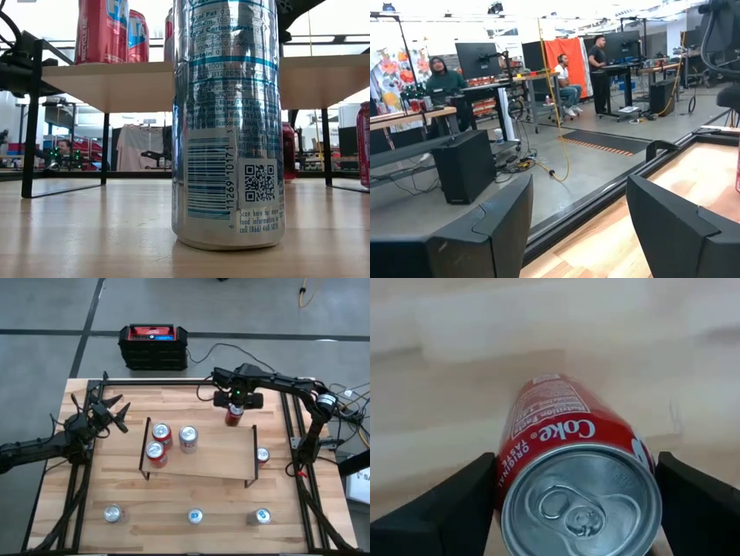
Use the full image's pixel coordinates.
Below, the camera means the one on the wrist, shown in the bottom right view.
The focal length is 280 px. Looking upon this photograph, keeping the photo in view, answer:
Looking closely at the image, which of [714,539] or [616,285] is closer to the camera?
[714,539]

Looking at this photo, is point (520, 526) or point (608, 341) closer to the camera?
point (520, 526)

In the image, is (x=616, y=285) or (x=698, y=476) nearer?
(x=698, y=476)

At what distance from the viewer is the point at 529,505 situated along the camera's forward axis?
9.2cm

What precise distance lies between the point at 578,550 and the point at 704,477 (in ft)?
0.159

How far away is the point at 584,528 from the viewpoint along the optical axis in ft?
0.316

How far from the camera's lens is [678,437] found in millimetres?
220

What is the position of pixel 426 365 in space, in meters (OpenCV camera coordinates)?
(-0.089, -0.035, 0.194)

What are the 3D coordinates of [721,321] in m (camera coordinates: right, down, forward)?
(0.117, -0.067, 0.198)

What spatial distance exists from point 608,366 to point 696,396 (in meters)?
0.072

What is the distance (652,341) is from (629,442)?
0.131 m

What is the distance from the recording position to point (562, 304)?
189mm

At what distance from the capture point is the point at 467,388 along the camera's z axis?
201 millimetres

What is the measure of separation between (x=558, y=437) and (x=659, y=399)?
14.5cm

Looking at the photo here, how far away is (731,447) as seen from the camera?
225 millimetres

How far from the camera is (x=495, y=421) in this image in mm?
209

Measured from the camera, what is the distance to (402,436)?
0.207 m

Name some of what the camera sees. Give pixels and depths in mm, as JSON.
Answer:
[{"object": "Coke can", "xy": [580, 482], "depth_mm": 92}]
